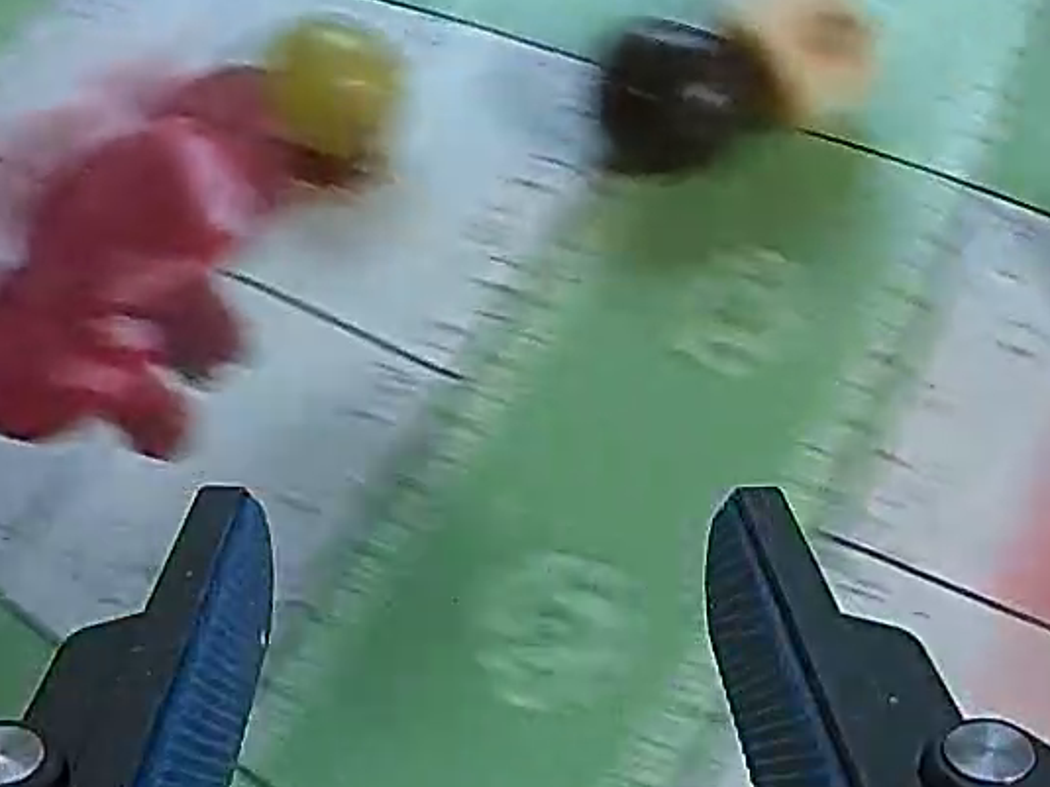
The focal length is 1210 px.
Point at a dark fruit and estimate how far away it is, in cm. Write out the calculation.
Pixel: (682, 93)
Endpoints: (597, 98), (770, 98)
Apparent size = 770 - 597 = 173 px
Actual size ≈ 2.9 cm
Depth = focal length × actual size / apparent size = 1210 × 2.9 / 173 = 20.3 cm
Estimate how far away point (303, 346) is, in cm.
19.8
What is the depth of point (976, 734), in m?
0.075
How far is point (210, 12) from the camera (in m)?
0.255
